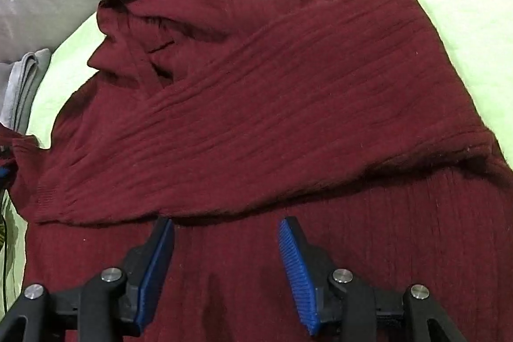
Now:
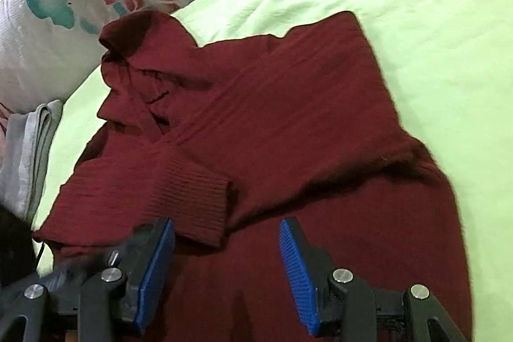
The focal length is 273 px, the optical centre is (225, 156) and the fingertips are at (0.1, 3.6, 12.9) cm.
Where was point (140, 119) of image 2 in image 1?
[137, 69]
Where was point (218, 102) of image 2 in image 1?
[238, 55]
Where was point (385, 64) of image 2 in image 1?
[445, 41]
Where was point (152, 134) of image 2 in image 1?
[151, 88]
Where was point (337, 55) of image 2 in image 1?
[395, 20]
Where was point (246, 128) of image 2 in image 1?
[275, 88]
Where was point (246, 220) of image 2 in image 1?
[275, 202]
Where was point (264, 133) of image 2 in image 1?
[301, 96]
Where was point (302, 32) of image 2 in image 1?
out of view
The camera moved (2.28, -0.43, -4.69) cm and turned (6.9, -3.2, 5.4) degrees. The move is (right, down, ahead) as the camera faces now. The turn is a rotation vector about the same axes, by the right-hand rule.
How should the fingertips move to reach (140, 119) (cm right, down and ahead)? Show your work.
In image 1: (137, 69)
Lens distortion: too large to triangulate
Depth ≈ 34.2 cm
Right of the camera ≈ -11.2 cm
Down from the camera ≈ -4.8 cm
Offset = (right, down, depth) − fingertips = (-11.2, -4.8, 34.2) − (0.1, 3.6, 12.9) = (-11.3, -8.4, 21.3) cm
Would closing now pinch that exact spot? no
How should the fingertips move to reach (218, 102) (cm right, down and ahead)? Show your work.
In image 1: (238, 55)
Lens distortion: small
With the camera's turn undone = (238, 55) rotated by (-6.9, 3.2, -5.4) degrees = (245, 89)
Shift in x = 245 − 218 = 27 px
Pixels from centre = 245 − 225 = 20 px
Depth = (focal length × move right − pixels from centre × move ahead) / shift = (273 × 2.28 − 20 × (-4.69)) / 27 = (622.44 − (-93.8)) / 27 = 716.24 / 27 = 26.5 cm
Right of the camera = (x − centre x) × depth / focal length = (218 − 225) × 26.5 / 273 = -0.7 cm
Down from the camera = (y − centre y) × depth / focal length = (102 − 156) × 26.5 / 273 = -5.2 cm
Offset = (right, down, depth) − fingertips = (-0.7, -5.2, 26.5) − (0.1, 3.6, 12.9) = (-0.8, -8.8, 13.6) cm
Would closing now pinch that exact spot? no
